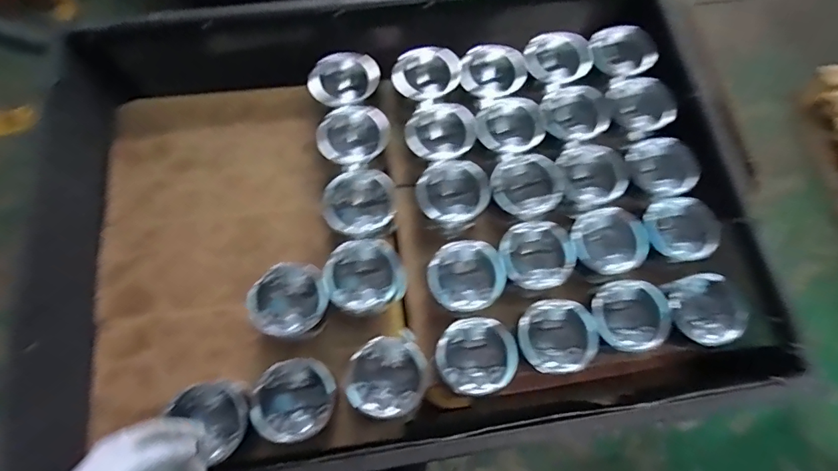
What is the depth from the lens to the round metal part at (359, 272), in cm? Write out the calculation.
Edges: (323, 275), (406, 275)
True size parallel to the image plane: about 13.8 cm
Size in the image = 406 - 323 = 83 px
Focal length: about 450 px
Depth = focal length * true size / size in the image = 450 * 13.8 / 83 = 74.8 cm
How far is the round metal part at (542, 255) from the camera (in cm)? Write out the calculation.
Edges: (498, 250), (575, 250)
True size parallel to the image plane: about 13.1 cm
Size in the image = 575 - 498 = 77 px
Depth = focal length * true size / size in the image = 450 * 13.1 / 77 = 76.6 cm
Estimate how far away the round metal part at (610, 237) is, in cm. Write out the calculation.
Edges: (570, 238), (648, 238)
True size parallel to the image plane: about 13.2 cm
Size in the image = 648 - 570 = 78 px
Depth = focal length * true size / size in the image = 450 * 13.2 / 78 = 76.2 cm
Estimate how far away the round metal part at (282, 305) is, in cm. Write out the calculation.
Edges: (245, 300), (329, 300)
True size parallel to the image plane: about 13.5 cm
Size in the image = 329 - 245 = 84 px
Depth = focal length * true size / size in the image = 450 * 13.5 / 84 = 72.3 cm
